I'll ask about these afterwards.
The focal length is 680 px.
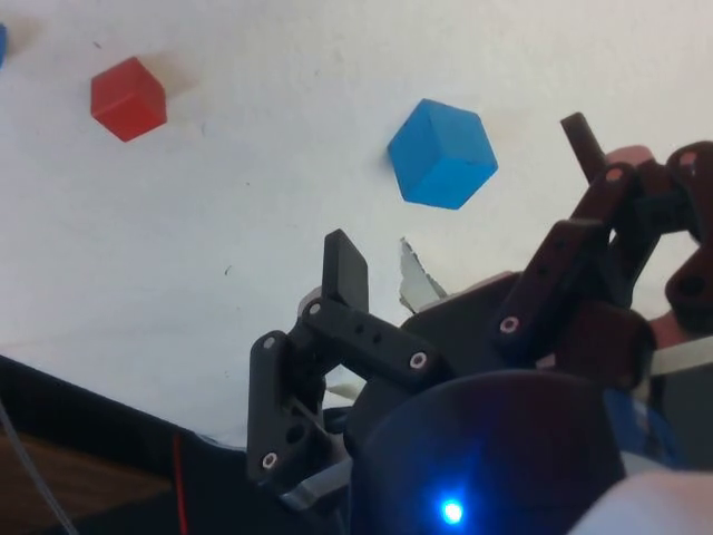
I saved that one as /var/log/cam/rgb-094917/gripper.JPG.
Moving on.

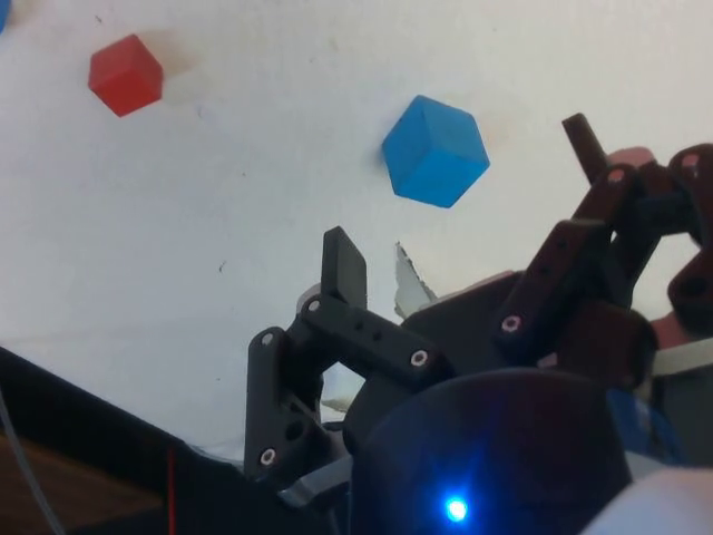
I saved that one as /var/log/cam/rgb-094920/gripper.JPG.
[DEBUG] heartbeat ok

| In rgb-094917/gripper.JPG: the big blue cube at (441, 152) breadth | 78 mm |
